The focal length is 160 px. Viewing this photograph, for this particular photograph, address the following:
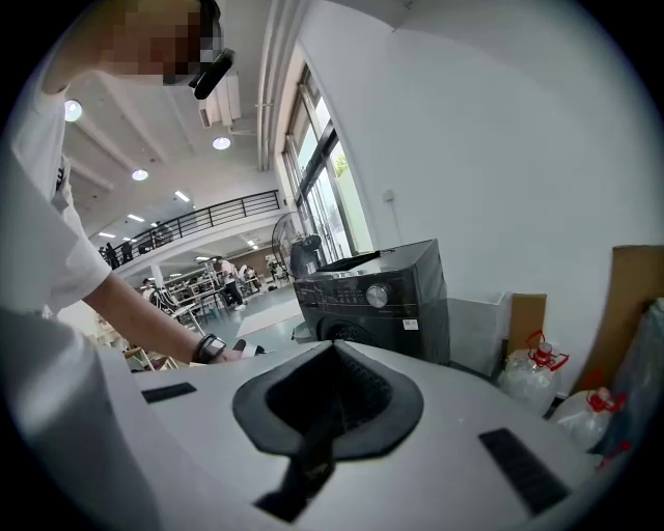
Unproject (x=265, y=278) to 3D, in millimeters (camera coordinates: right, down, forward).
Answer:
(-2807, 615, 5948)

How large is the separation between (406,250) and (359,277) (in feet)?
1.079

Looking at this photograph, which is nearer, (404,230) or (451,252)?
(451,252)

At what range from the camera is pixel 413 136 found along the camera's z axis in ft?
2.619

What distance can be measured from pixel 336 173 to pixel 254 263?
4.953 metres

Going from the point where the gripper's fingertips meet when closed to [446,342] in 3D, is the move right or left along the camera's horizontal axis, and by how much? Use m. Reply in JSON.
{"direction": "right", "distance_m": 0.592}

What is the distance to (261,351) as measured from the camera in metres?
0.253

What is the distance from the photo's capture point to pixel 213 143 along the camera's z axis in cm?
317.6

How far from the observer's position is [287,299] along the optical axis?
3.663 meters

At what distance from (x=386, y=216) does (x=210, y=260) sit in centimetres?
588.3

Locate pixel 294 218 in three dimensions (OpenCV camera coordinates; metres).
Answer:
(-1.241, -1.356, 4.554)

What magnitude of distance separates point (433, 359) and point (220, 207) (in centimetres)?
607.7

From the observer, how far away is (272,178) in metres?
4.958

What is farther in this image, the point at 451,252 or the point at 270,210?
the point at 270,210

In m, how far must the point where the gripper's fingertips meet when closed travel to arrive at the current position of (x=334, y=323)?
0.540

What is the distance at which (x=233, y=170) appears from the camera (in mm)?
4318

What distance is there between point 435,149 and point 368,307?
3.242 feet

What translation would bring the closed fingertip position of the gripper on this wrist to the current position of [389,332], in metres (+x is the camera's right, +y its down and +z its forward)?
(0.172, 0.157, 0.332)

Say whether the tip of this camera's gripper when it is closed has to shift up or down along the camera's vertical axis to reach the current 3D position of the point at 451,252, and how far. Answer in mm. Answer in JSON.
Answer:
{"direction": "up", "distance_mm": 121}

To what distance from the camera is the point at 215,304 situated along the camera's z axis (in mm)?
4173

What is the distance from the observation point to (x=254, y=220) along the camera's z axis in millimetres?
4830

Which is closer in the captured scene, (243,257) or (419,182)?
(419,182)

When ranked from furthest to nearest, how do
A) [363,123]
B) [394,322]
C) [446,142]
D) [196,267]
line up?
1. [196,267]
2. [363,123]
3. [446,142]
4. [394,322]

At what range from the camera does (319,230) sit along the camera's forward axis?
3.598 meters

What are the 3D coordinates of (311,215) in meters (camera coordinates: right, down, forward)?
(-0.575, -1.178, 3.729)

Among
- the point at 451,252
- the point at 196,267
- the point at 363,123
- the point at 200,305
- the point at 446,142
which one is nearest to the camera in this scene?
the point at 446,142

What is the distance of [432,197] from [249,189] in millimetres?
5592
